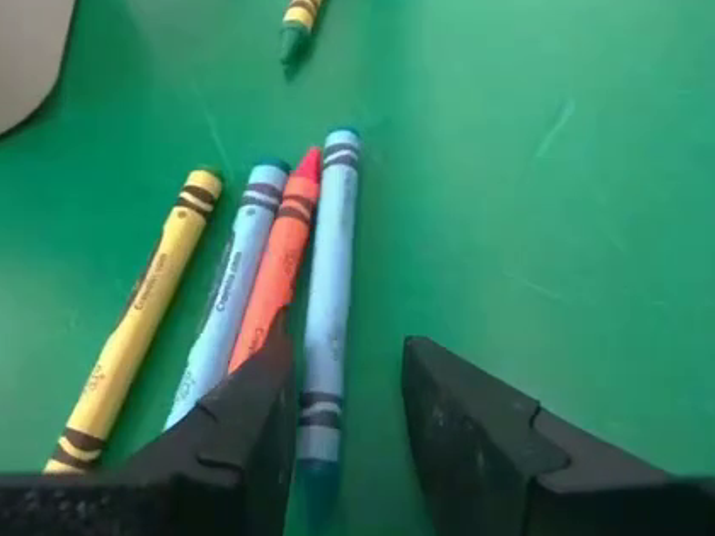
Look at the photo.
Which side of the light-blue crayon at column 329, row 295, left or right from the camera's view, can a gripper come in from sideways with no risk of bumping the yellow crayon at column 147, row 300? Right
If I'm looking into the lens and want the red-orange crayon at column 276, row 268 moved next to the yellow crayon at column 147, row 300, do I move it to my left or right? Right
